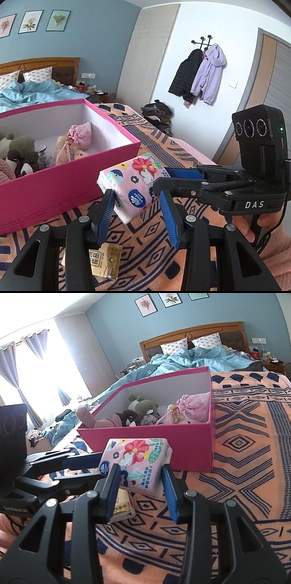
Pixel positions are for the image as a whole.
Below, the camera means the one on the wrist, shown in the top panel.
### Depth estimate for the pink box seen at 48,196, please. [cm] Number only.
13.9

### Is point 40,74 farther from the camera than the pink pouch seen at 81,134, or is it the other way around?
point 40,74

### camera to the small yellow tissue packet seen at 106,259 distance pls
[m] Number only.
0.124

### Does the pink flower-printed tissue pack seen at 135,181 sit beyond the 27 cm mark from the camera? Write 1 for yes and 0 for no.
0

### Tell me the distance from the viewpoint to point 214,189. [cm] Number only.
10.3

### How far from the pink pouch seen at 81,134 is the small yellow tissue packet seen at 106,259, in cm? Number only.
24.3

